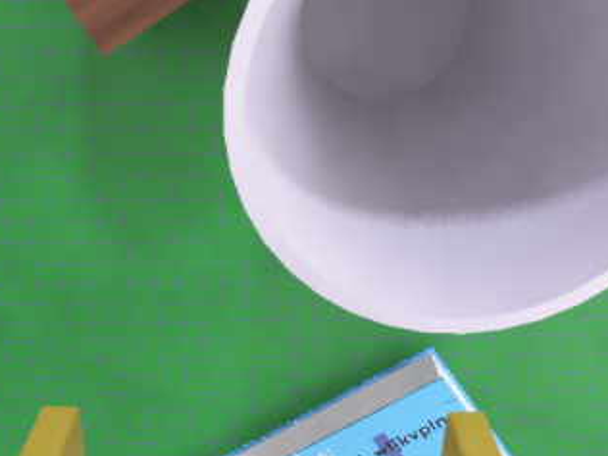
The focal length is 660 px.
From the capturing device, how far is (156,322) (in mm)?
245

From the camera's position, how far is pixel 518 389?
264mm

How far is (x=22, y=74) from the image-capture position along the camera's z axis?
0.660 feet

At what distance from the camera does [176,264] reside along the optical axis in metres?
0.234

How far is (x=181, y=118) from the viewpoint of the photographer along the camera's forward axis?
0.688ft

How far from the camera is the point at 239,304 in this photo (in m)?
0.243

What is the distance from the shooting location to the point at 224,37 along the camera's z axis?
0.198 metres

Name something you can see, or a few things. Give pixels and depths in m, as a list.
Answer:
- cup (483, 81): 0.178 m
